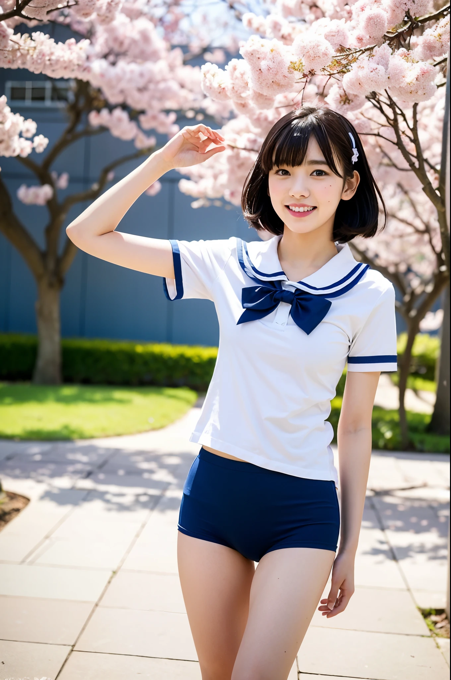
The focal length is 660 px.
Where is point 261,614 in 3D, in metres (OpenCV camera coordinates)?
(0.08, 0.58, 1.40)

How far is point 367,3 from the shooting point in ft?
7.59

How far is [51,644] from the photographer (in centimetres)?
253

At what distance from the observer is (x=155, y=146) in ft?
31.9

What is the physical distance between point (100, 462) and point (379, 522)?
2410 millimetres

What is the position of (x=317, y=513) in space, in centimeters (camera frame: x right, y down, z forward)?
(21, 40, 152)

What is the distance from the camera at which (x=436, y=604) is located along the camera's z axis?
3162 mm

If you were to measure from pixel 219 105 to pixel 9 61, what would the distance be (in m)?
4.42

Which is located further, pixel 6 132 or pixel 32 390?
pixel 32 390

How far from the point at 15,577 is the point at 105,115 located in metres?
6.17

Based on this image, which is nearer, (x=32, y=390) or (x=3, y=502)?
(x=3, y=502)

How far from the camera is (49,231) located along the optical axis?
9.13m

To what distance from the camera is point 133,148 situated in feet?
37.8

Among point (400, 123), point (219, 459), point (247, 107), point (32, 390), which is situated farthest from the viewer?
point (32, 390)

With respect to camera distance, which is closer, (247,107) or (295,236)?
(295,236)

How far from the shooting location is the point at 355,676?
244cm

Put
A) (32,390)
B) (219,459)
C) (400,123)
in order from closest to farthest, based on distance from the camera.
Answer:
(219,459), (400,123), (32,390)

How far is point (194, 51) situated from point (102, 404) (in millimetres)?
5484

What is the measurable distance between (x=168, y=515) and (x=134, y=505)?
1.04 ft

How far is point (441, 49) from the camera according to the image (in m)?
2.43

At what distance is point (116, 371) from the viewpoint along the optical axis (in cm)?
1014

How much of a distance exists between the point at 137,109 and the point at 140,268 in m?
6.69

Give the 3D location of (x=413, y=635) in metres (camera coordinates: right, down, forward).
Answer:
(0.81, 1.27, 2.82)
